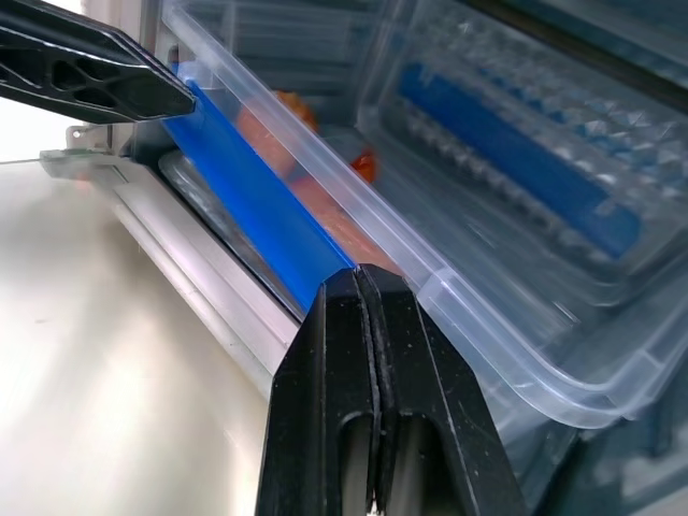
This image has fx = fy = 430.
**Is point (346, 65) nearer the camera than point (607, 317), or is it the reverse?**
point (607, 317)

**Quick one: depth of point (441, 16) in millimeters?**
298 mm

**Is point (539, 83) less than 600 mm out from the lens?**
yes

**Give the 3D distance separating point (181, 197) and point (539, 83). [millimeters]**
234 mm

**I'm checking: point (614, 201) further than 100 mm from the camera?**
yes

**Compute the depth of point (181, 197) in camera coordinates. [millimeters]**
210 mm

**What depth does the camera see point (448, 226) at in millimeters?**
291 mm

